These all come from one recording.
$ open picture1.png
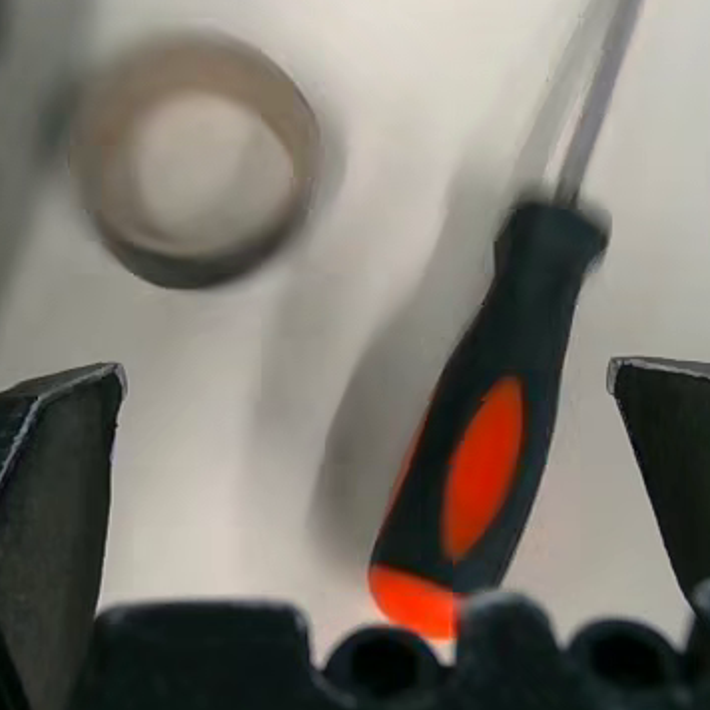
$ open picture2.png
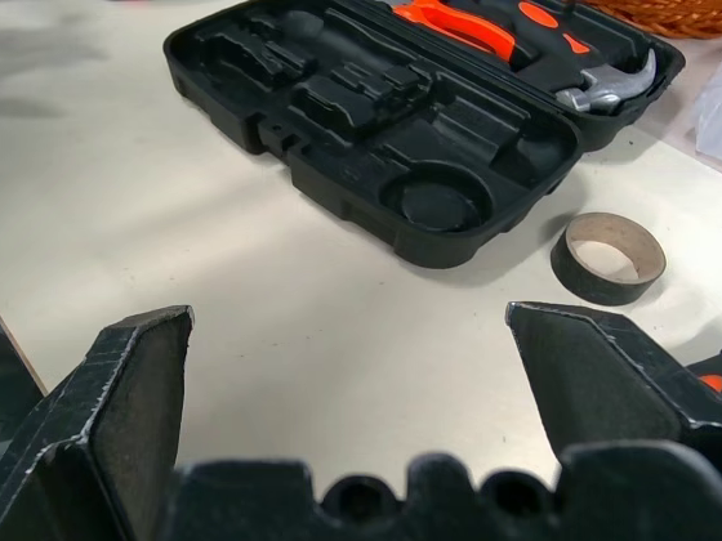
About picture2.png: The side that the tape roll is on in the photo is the right.
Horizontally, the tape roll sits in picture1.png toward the left.
